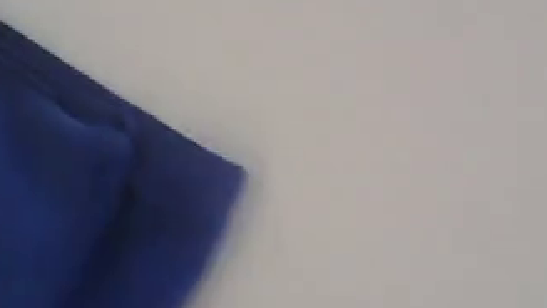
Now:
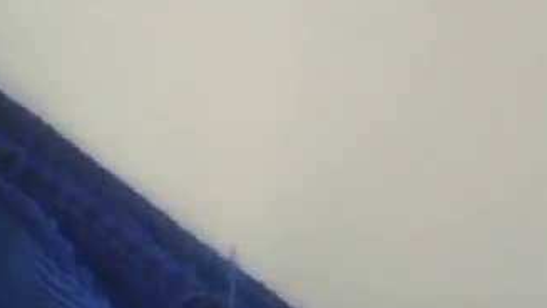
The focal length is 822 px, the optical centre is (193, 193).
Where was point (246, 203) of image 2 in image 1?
[140, 80]
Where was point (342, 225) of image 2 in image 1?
[182, 85]
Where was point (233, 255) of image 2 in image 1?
[134, 103]
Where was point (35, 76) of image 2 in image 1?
[41, 30]
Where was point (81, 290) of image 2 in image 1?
[62, 120]
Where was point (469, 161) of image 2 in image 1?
[235, 52]
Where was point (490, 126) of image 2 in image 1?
[244, 37]
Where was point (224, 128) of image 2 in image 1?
[131, 47]
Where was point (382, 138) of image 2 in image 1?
[199, 45]
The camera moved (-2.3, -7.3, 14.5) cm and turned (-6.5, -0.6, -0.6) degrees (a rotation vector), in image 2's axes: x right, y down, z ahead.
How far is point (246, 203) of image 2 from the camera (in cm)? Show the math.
In image 1: (140, 80)
Lens distortion: small
Corrected for the turn = (140, 80) rotated by (6.5, 0.6, 0.6) degrees = (149, -17)
Shift in y = -17 − 203 = -220 px
Pixels from centre = -17 − 193 = -210 px
Depth = (focal length × move down − pixels from centre × move ahead) / shift = (822 × (-7.3) − (-210) × 14.5) / (-220) = (-6000.6 − (-3045)) / (-220) = -2955.6 / (-220) = 13.4 cm
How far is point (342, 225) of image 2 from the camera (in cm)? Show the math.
In image 1: (182, 85)
Lens distortion: small
Corrected for the turn = (182, 85) rotated by (6.5, 0.6, 0.6) degrees = (192, -12)
Shift in y = -12 − 225 = -237 px
Pixels from centre = -12 − 193 = -205 px
Depth = (focal length × move down − pixels from centre × move ahead) / shift = (822 × (-7.3) − (-205) × 14.5) / (-237) = (-6000.6 − (-2972.5)) / (-237) = -3028.1 / (-237) = 12.8 cm
